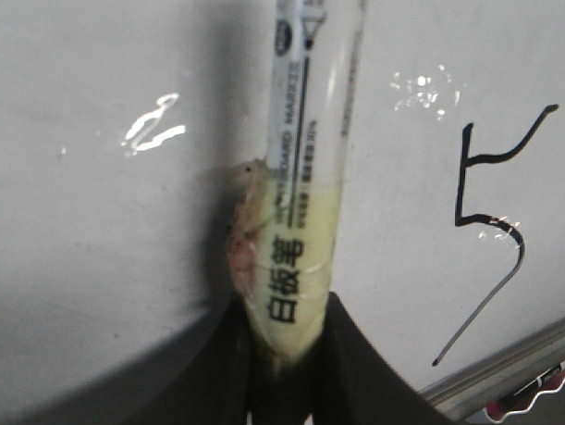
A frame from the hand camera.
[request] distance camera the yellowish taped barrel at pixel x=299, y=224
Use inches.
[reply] approximately 3.2 in
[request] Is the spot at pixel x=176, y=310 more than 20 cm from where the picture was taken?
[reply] no
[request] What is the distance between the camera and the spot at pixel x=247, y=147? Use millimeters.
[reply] approximately 103 mm
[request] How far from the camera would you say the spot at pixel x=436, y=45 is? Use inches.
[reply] approximately 4.8 in
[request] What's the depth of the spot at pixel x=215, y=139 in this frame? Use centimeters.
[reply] approximately 9.9 cm
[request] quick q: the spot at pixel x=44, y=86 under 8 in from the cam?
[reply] yes
